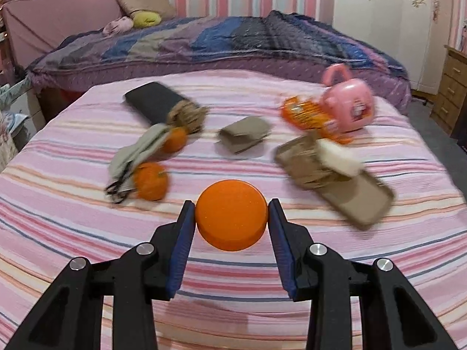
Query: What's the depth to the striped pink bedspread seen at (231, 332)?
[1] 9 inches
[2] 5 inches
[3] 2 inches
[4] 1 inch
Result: [2]
